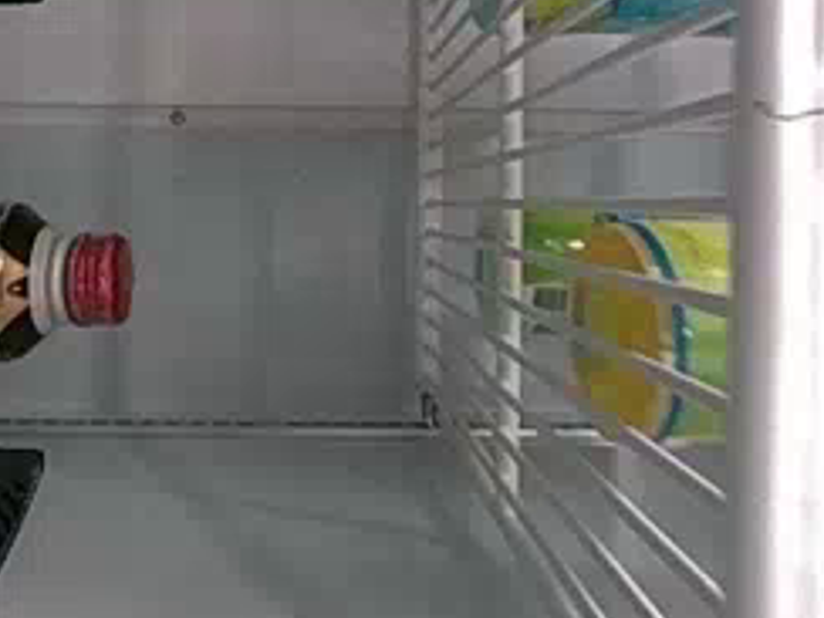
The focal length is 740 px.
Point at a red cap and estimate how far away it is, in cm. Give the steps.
Location: (99, 251)
Opposite edges: (99, 238), (99, 322)
Apparent size = 322 - 238 = 84 px
Real size ≈ 3.3 cm
Depth = focal length * real size / apparent size = 740 * 3.3 / 84 = 29.1 cm
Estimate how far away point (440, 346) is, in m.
0.419
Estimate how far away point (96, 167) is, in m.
0.452
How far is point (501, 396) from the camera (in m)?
0.263
